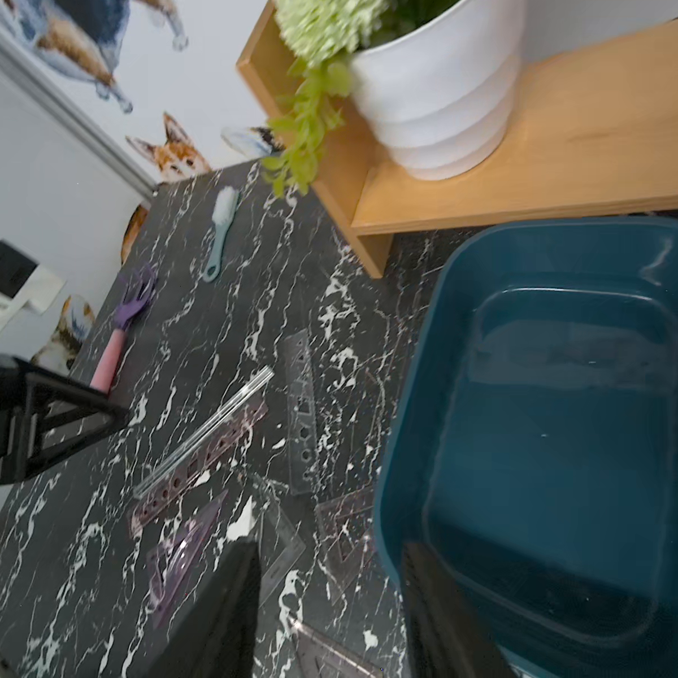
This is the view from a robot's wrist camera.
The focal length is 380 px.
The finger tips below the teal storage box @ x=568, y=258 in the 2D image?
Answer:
yes
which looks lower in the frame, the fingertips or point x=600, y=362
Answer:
the fingertips
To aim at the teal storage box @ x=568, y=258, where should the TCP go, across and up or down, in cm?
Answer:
right: 17.2 cm, up: 1.5 cm
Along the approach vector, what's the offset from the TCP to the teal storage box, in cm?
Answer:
~21.5 cm
